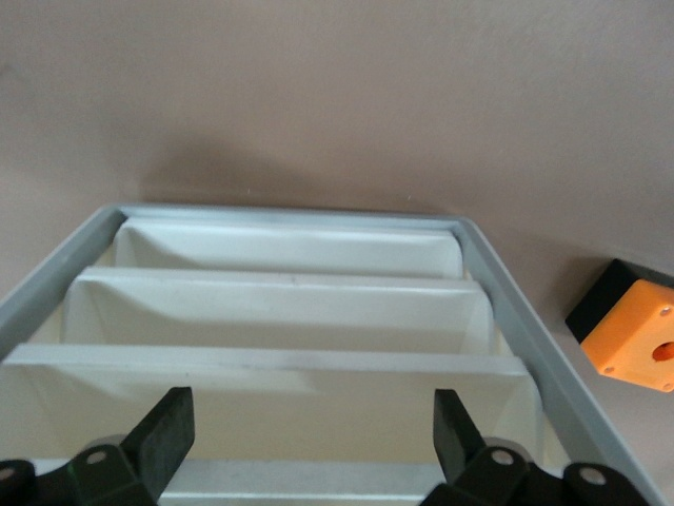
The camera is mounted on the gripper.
In the wrist camera image, what side-to-side and up-down translation aligns the tool tip with the drawer at (316, 482) (cm)? No need to be exact. Format: JSON Positive means right and up.
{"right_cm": 0, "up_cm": -2}
How far are the fingers' ends from the orange box at (633, 332) (cm)? No need to be exact. Format: JSON
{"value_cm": 27}
